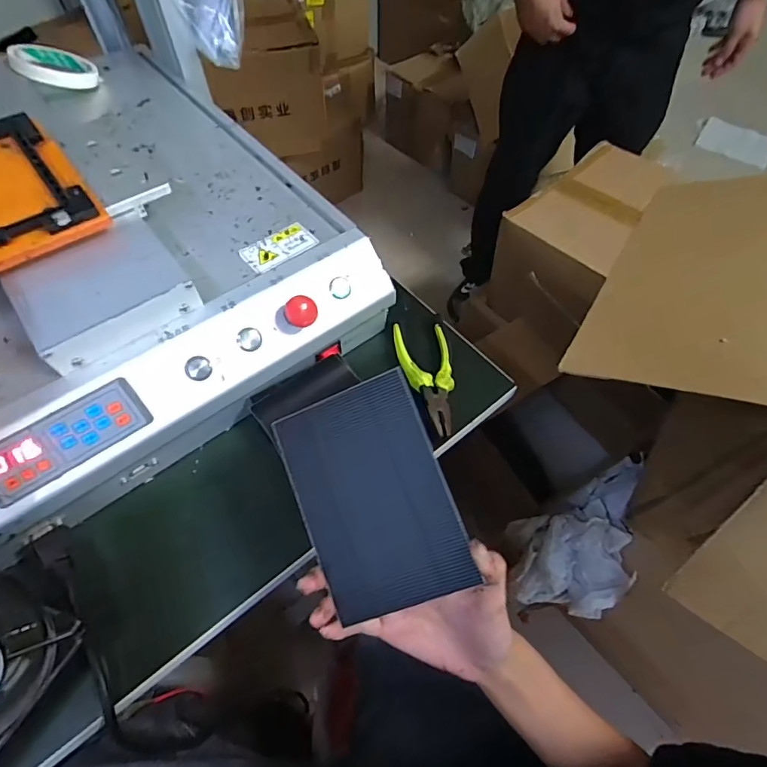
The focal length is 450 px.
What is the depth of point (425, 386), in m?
0.47
